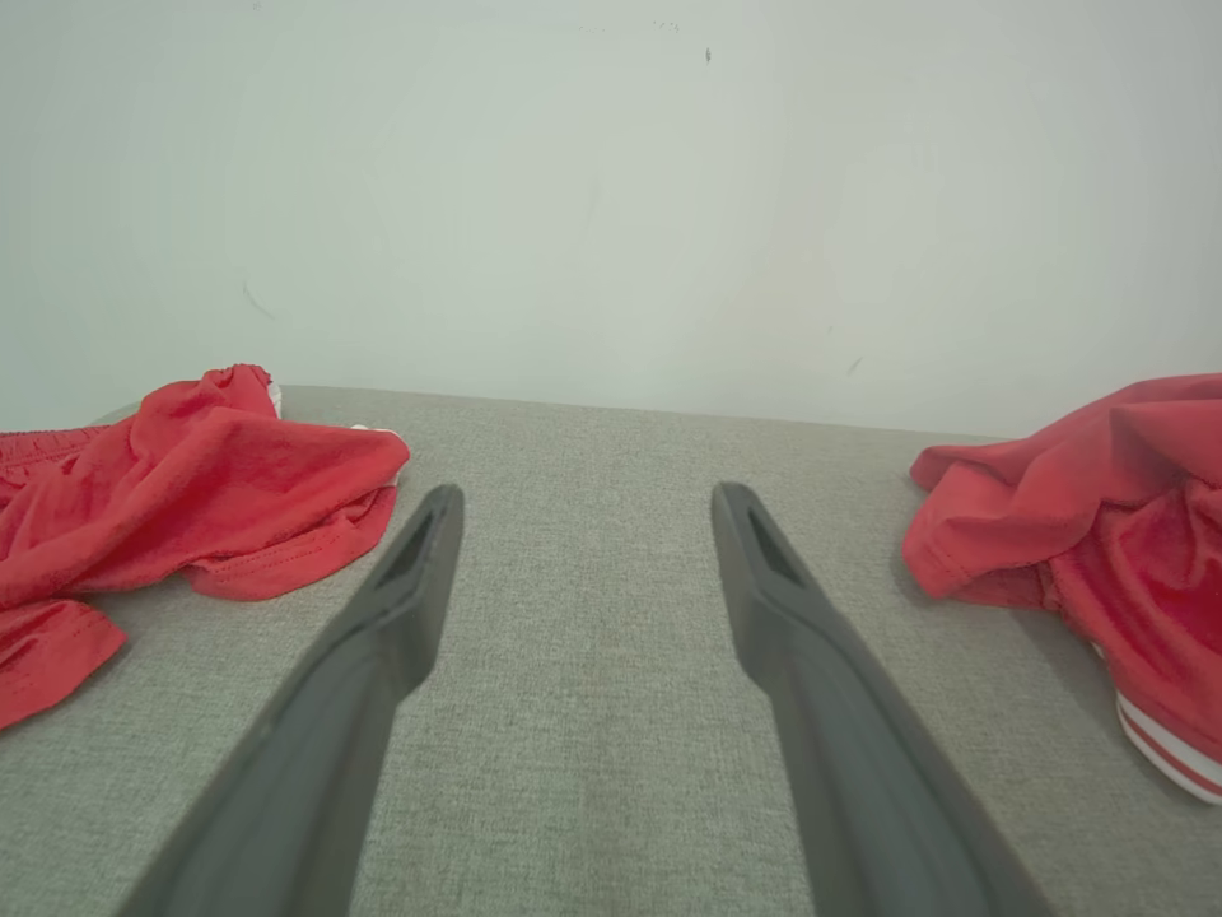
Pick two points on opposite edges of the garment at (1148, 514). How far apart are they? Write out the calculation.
True span ≈ 14.5 cm
Edge pixels: (1148, 382), (1148, 757)
Span in pixels = 757 - 382 = 375 px
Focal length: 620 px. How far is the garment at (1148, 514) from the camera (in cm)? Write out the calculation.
Depth = focal length · true span / span in pixels = 620 · 14.5 / 375 = 24.0 cm
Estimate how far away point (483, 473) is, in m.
0.352
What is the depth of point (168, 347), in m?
0.621
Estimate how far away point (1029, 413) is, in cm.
62.6
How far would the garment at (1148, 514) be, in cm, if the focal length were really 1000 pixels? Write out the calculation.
Depth = focal length · true span / span in pixels = 1000 · 14.5 / 375 = 38.7 cm
